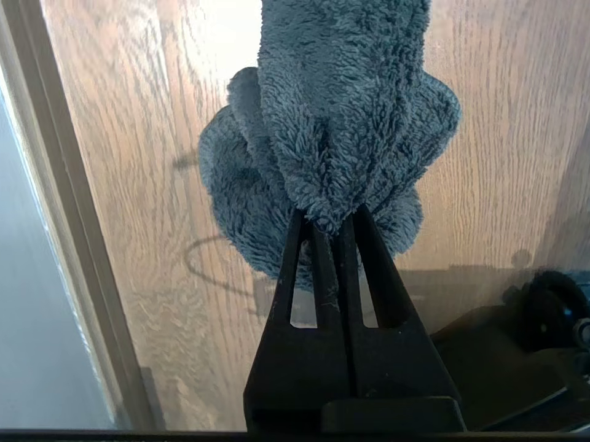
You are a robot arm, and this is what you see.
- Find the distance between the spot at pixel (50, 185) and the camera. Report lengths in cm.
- 44.9 centimeters
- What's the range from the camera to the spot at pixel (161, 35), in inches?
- 17.4 inches
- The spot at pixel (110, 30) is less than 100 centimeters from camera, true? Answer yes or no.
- yes
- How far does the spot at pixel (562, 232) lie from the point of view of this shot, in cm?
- 54.6 centimeters
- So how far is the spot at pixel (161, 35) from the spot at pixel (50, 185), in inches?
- 8.2 inches
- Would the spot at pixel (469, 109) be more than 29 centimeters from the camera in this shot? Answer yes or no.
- yes
